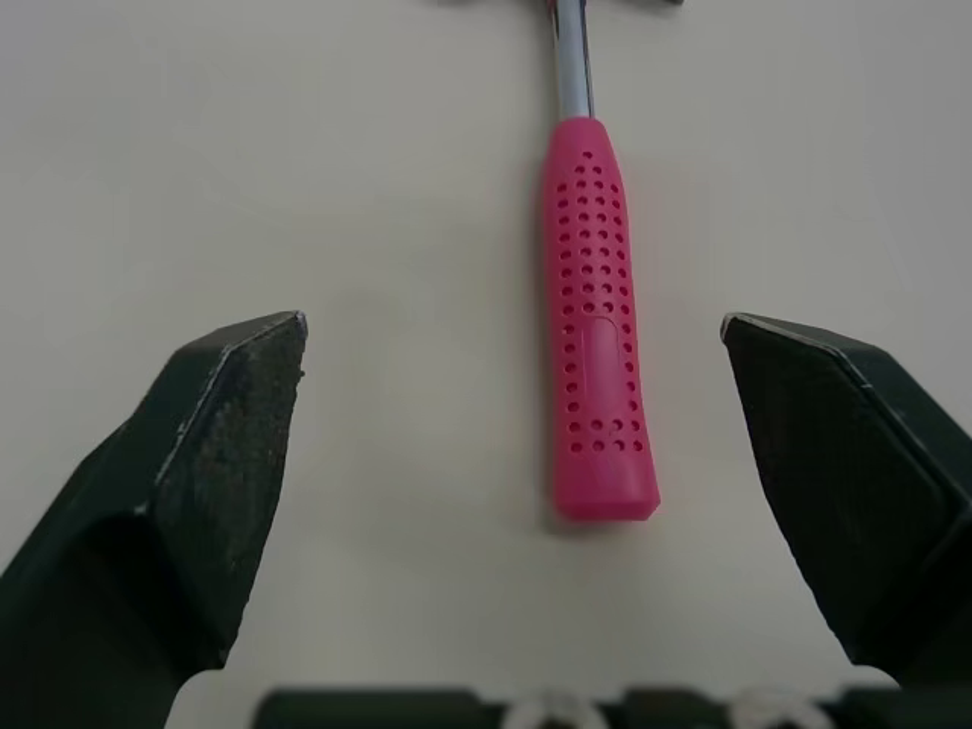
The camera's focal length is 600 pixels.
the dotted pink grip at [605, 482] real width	0.8 inches.
